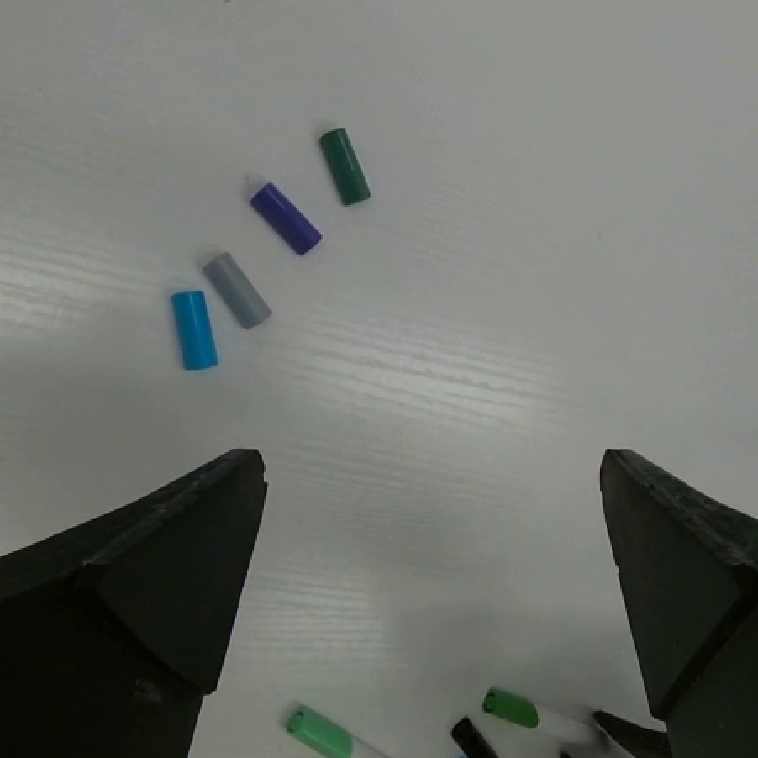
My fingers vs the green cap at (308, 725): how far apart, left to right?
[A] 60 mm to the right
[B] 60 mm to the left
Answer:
B
